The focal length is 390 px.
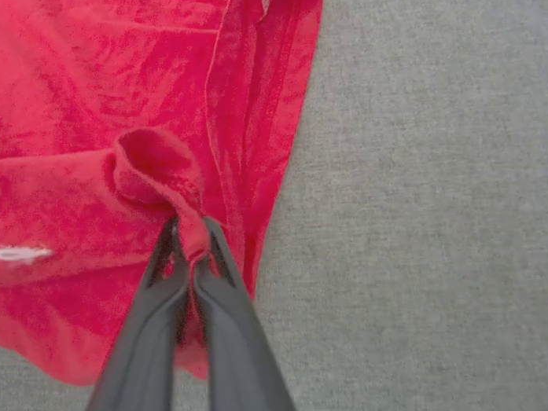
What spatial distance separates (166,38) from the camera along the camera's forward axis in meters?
0.194

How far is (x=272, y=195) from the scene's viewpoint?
7.11 inches

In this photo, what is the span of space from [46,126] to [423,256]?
0.611 feet

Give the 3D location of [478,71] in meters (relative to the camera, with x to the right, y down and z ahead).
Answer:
(0.098, -0.066, 0.207)

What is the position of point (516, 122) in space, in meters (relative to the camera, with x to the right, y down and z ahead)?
(0.110, -0.039, 0.200)

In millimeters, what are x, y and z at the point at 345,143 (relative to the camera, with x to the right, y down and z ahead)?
(33, -29, 191)

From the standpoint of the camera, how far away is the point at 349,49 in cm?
20.7

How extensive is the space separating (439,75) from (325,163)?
74mm

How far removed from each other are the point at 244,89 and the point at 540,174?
5.37 inches

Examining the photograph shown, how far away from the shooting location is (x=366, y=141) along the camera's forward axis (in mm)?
192

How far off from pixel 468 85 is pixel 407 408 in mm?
148

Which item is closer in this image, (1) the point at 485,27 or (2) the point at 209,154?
(2) the point at 209,154

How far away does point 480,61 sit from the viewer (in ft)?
0.686

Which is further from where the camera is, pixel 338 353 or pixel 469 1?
pixel 469 1

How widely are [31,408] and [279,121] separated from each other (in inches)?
6.88

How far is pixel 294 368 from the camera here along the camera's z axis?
0.173 meters

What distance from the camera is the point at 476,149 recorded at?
0.195 meters

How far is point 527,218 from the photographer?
0.189 meters

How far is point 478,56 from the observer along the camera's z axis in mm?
210

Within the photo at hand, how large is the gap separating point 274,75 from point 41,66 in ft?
0.418
